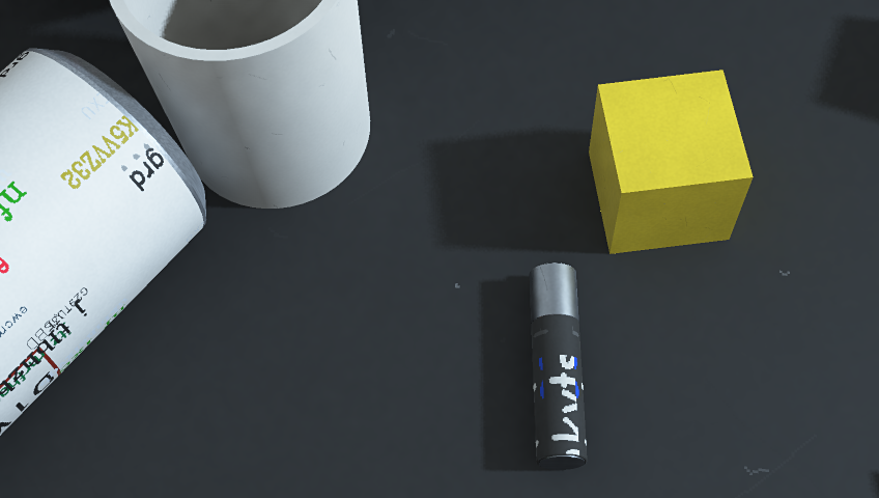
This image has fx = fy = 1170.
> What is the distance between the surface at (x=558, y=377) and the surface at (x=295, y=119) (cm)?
7.7
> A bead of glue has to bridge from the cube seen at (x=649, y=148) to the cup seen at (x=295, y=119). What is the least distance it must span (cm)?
5.3
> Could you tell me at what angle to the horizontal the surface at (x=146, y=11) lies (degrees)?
88
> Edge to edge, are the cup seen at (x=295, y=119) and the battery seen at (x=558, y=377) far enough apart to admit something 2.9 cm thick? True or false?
True
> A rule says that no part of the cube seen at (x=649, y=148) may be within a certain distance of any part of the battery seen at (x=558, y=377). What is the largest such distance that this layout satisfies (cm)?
1.1
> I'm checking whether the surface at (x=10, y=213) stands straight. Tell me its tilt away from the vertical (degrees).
63
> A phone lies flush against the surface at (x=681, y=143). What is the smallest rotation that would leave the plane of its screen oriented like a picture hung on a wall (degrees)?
90
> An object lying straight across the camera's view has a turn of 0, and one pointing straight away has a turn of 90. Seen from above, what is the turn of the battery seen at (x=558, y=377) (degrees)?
90
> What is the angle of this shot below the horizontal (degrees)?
62
